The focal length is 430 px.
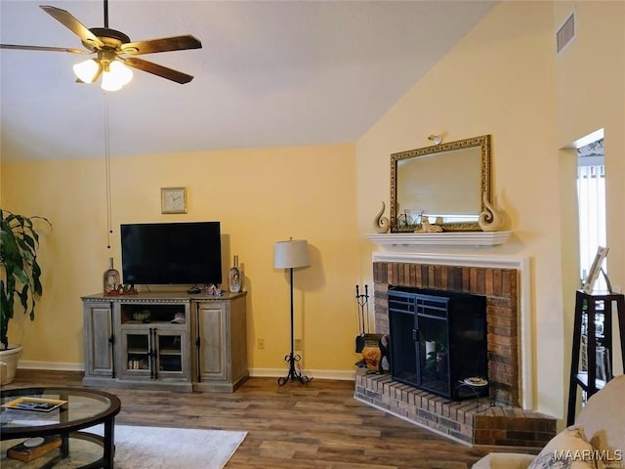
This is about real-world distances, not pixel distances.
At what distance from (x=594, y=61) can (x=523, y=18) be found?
0.87m

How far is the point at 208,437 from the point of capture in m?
3.23

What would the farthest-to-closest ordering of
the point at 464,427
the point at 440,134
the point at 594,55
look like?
1. the point at 440,134
2. the point at 464,427
3. the point at 594,55

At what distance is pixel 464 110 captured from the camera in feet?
11.4

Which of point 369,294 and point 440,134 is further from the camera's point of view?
point 369,294

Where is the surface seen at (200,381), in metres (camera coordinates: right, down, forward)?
(-1.11, 1.46, 4.29)

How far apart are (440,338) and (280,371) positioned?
1.91 m

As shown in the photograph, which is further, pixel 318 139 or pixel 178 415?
pixel 318 139

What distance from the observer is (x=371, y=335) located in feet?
13.4

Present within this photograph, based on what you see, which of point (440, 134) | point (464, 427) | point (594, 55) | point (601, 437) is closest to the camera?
point (601, 437)

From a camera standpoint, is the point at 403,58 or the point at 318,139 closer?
the point at 403,58

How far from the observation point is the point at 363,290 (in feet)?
14.6

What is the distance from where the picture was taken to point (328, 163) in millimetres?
4594

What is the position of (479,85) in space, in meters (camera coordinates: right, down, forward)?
(1.32, -1.17, 3.38)

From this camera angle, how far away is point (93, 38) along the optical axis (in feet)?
7.24

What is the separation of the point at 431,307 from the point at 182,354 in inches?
97.5

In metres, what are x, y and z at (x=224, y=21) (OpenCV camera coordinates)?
(-0.64, -1.55, 3.13)

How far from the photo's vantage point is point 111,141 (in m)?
4.72

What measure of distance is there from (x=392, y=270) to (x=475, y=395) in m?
1.25

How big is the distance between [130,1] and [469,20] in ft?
8.09

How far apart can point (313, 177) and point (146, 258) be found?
6.57 feet

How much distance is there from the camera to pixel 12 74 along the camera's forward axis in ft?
12.4

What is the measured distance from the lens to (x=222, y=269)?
15.6 feet
